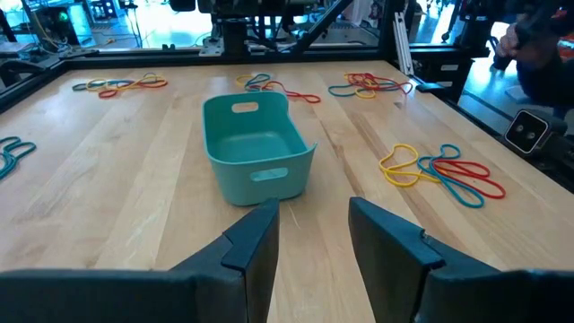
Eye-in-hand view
### Less than 19 centimeters from the camera: is that where the teal basket at (256, 147) is?
no

### Less than 30 centimeters from the camera: is that where the point at (79, 266) is?
yes

### Less than 2.6 centimeters from the camera: is that where the point at (518, 300) is?
no

### Less than 50 centimeters from the camera: is that where the point at (269, 187) is?
yes

### Less than 5 centimeters from the camera: is that where the point at (259, 292) is?
no

